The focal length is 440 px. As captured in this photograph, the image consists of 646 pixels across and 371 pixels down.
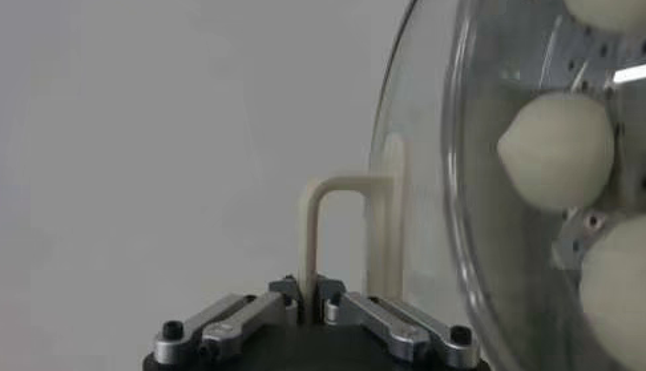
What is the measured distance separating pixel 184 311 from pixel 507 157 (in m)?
0.402

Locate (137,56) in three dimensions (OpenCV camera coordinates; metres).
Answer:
(-0.231, -0.160, 0.525)

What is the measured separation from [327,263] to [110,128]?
31.5cm

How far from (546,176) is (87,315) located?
51.5cm

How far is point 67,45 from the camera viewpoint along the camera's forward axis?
1.713ft

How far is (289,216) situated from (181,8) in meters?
0.288

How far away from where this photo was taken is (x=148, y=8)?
20.68 inches

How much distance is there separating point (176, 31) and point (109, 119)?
0.137 meters

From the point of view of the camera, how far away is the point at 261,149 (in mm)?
527

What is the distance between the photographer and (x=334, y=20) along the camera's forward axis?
0.534m

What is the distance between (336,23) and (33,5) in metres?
0.384

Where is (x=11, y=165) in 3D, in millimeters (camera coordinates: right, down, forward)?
(-391, -25, 515)

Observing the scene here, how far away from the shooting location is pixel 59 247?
516mm

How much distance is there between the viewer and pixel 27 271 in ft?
1.686

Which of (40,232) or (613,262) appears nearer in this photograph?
(613,262)

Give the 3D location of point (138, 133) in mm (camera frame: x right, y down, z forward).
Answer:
(-228, -64, 524)

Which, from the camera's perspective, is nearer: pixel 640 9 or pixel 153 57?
pixel 640 9

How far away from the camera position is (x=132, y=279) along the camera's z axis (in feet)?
1.698

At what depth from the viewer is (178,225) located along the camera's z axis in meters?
0.521

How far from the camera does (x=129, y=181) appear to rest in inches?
20.56

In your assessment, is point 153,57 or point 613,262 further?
point 153,57
